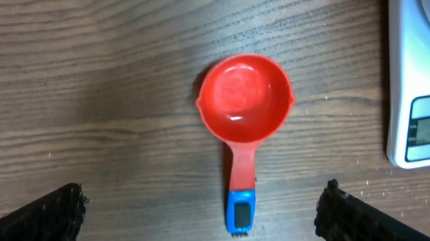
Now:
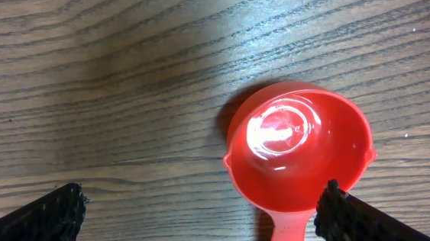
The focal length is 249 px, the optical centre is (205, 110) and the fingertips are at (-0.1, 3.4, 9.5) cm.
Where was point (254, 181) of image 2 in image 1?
[219, 120]
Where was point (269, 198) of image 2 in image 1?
[229, 133]
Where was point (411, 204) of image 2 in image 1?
[334, 150]
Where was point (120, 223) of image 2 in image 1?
[121, 165]
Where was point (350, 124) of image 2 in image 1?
[278, 80]
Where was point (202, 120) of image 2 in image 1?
[183, 84]
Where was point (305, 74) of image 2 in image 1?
[254, 53]
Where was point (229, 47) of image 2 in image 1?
[202, 33]
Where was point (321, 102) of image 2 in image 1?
[260, 65]
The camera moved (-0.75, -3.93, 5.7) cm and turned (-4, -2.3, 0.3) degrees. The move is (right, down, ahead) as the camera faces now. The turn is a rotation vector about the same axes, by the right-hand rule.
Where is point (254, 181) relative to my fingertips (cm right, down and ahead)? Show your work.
Match in image 1: (219, 120)
Lens distortion: small
With the camera's turn undone = (219, 120) rotated by (4, 2.3, -0.3) degrees = (229, 103)
Parallax in y = 103 - 181 = -78 px
Pixels from centre = 103 - 110 = -7 px
Depth = (focal length * move down - pixels from centre * move ahead) / parallax = (249 * (-3.93) - (-7) * 5.7) / (-78) = (-978.57 - (-39.9)) / (-78) = -938.67 / (-78) = 12.0 cm
Right of the camera = (x - centre x) * depth / focal length = (254 - 205) * 12.0 / 249 = 2.4 cm
Down from the camera = (y - centre y) * depth / focal length = (181 - 110) * 12.0 / 249 = 3.4 cm
Offset = (right, down, depth) - fingertips = (2.4, 3.4, 12.0) - (-0.1, 3.4, 9.5) = (2.5, 0.0, 2.5) cm
Between the fingers? no
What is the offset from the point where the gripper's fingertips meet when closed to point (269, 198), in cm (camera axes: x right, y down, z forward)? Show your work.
Match in image 1: (229, 133)
Lens distortion: small
With the camera's turn undone = (229, 133) rotated by (4, 2.3, -0.3) degrees = (239, 115)
Parallax in y = 115 - 198 = -83 px
Pixels from centre = 115 - 110 = 5 px
Depth = (focal length * move down - pixels from centre * move ahead) / parallax = (249 * (-3.93) - 5 * 5.7) / (-83) = (-978.57 - 28.5) / (-83) = -1007.07 / (-83) = 12.1 cm
Right of the camera = (x - centre x) * depth / focal length = (269 - 205) * 12.1 / 249 = 3.1 cm
Down from the camera = (y - centre y) * depth / focal length = (198 - 110) * 12.1 / 249 = 4.3 cm
Offset = (right, down, depth) - fingertips = (3.1, 4.3, 12.1) - (-0.1, 3.4, 9.5) = (3.2, 0.9, 2.6) cm
Between the fingers? no
